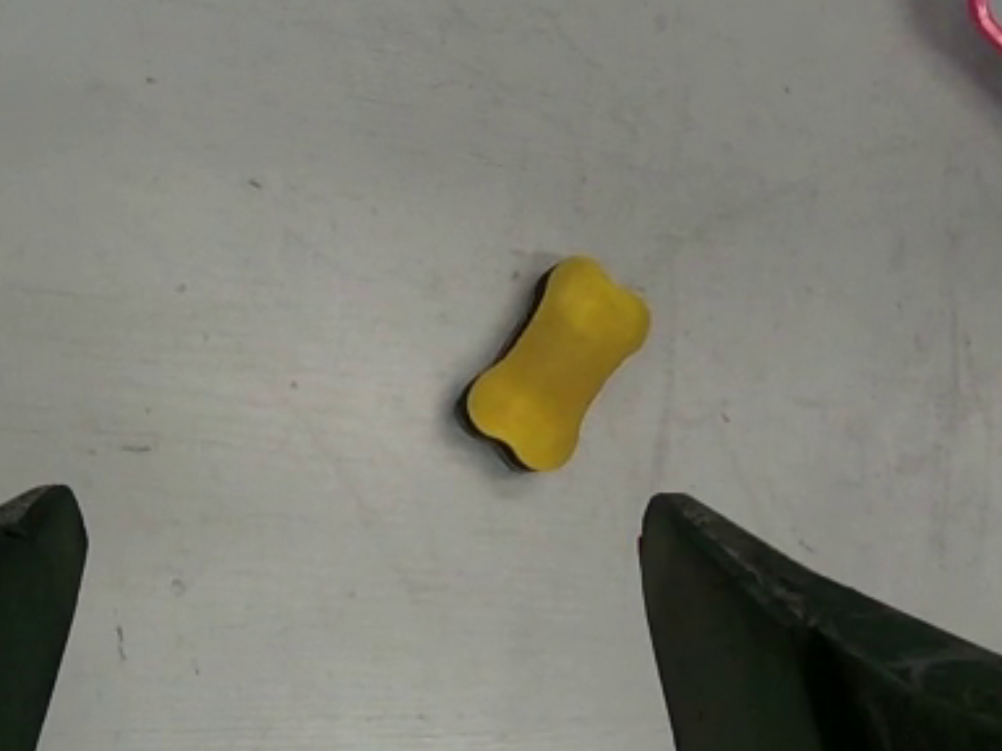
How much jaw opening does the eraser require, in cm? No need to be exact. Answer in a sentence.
The breadth of the eraser is about 3 cm.
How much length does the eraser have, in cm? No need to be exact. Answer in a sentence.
Lengthwise, the eraser comes in at around 7 cm.
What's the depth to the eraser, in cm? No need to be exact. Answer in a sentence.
The eraser has a depth from the camera of 34 cm.
